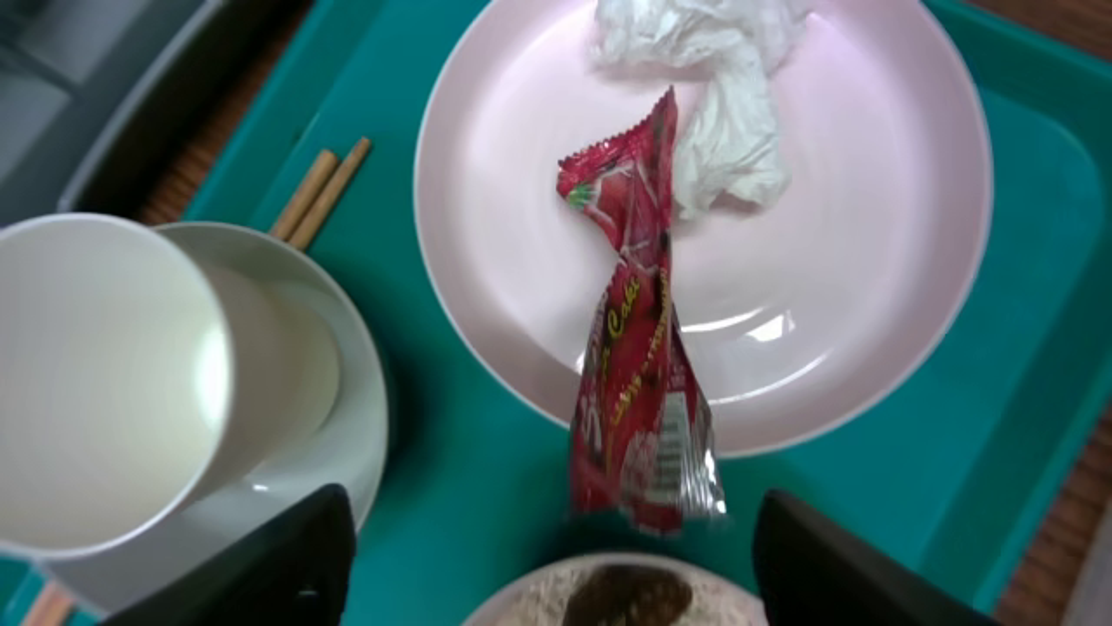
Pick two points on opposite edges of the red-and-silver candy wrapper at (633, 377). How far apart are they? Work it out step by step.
Actual size ≈ 12.7 cm
Opposite edges: (605, 141), (652, 531)
Size in the image = sqrt((652 - 605)^2 + (531 - 141)^2) = 393 px
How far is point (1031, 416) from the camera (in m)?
0.179
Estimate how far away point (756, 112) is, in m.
0.182
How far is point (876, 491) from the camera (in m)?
0.189
